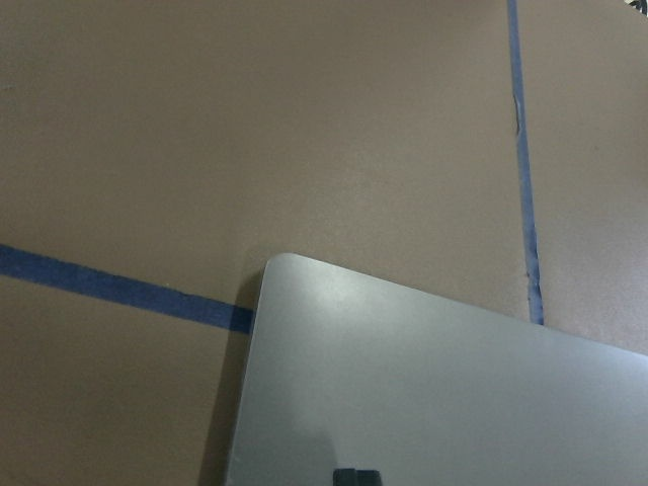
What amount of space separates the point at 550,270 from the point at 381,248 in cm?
11.3

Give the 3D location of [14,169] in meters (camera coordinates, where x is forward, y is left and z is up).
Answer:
(0.170, 0.112, 0.028)

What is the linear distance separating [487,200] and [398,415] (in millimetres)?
140

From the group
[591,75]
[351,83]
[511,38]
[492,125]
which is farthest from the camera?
[591,75]

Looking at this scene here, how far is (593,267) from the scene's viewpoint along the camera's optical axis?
290 millimetres

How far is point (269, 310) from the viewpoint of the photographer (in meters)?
0.182

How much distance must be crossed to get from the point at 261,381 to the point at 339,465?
42 millimetres

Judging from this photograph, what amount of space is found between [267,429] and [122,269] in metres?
0.078

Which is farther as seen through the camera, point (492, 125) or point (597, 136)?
point (597, 136)

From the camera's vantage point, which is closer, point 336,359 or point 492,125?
point 336,359

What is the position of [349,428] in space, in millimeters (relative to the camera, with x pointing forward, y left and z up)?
(179, -10, -70)

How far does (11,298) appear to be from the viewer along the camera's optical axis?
0.155 metres

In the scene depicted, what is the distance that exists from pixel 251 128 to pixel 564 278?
7.74 inches

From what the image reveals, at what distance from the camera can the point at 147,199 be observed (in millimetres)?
186

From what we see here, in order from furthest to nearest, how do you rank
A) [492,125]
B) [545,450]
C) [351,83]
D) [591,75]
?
[591,75] > [492,125] > [351,83] > [545,450]

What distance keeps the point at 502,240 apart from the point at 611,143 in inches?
6.37

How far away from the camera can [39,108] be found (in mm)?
182

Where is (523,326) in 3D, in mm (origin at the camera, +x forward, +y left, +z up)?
(236, -100, -40)

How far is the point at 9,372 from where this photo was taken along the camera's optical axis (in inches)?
5.82

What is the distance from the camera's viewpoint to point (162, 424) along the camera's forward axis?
160 millimetres

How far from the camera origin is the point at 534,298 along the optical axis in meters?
0.258

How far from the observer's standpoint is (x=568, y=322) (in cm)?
26.2

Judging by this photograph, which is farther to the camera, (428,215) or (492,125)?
(492,125)
